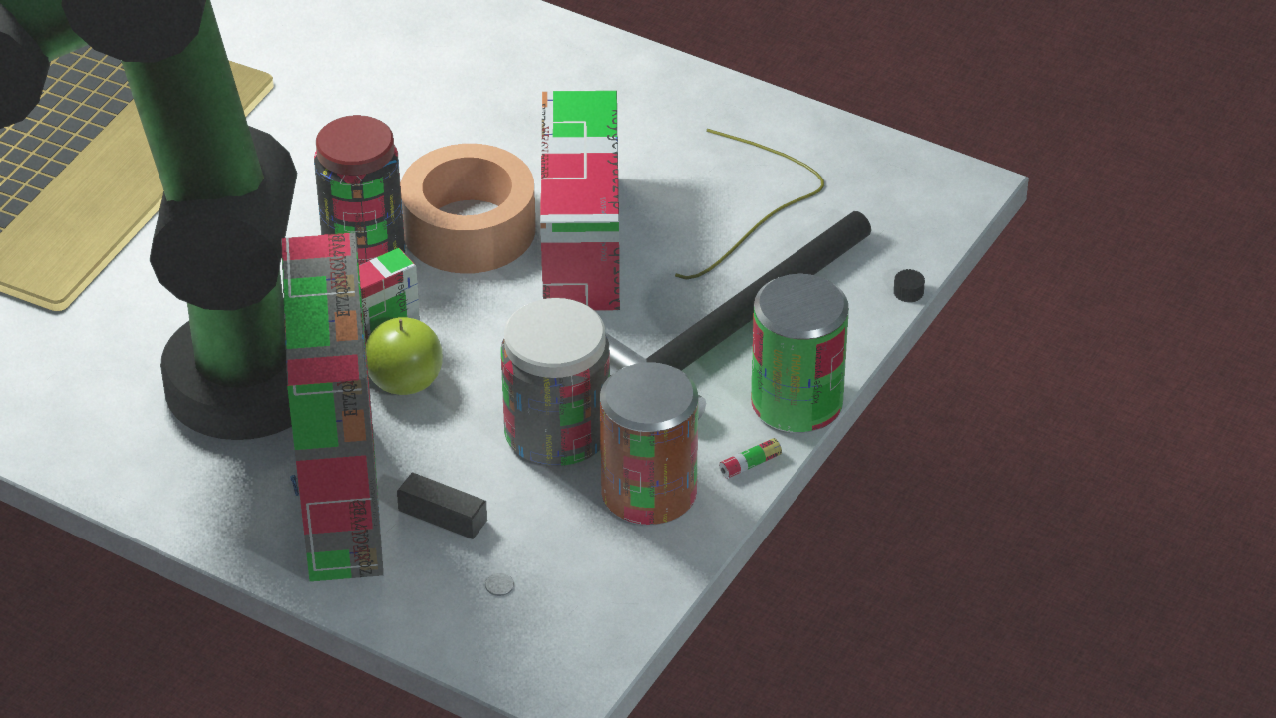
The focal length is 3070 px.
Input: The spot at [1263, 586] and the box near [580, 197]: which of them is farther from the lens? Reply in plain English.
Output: The spot at [1263, 586] is more distant.
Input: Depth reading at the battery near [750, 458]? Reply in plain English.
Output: It's roughly 2.39 m from the lens.
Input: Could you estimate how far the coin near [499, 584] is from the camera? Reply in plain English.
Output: Around 2.31 m.
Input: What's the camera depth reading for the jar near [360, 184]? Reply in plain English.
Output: 2.48 m from the camera.
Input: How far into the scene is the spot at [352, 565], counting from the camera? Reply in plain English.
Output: The camera is 2.31 m from the spot at [352, 565].
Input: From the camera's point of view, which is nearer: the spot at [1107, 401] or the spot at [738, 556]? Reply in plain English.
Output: Should be the spot at [738, 556].
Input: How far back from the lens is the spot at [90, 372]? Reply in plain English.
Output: Looks like 2.48 m.
